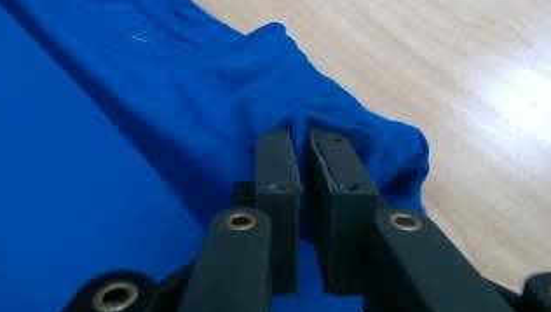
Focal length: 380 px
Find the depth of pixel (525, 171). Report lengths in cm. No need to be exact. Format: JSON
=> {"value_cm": 18}
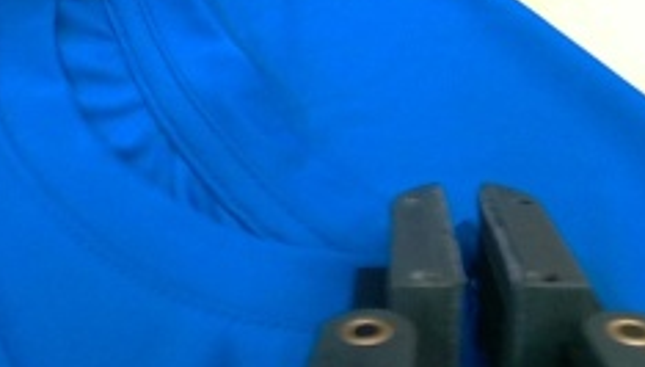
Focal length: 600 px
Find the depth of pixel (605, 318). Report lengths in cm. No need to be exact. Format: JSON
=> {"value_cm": 7}
